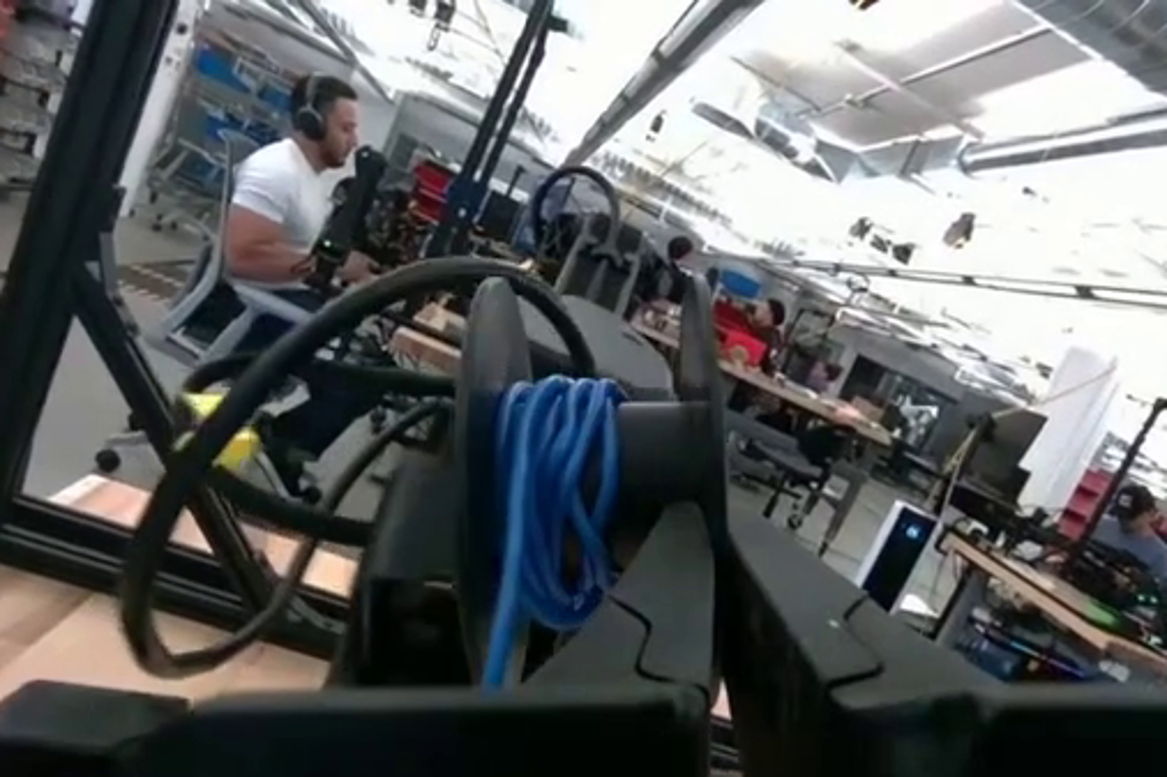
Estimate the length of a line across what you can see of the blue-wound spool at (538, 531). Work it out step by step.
Real span ~ 1.5 cm
Edges: (504, 530), (603, 535)
Apparent span = sqrt((603 - 504)**2 + (535 - 530)**2) = 99 px
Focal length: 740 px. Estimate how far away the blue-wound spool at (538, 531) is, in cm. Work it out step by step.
Depth = focal length * real span / apparent span = 740 * 1.5 / 99 = 11.2 cm
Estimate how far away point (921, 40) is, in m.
4.147
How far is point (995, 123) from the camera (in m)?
4.561
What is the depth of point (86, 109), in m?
0.510
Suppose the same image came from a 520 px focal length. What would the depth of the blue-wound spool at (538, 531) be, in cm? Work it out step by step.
Depth = focal length * real span / apparent span = 520 * 1.5 / 99 = 7.9 cm
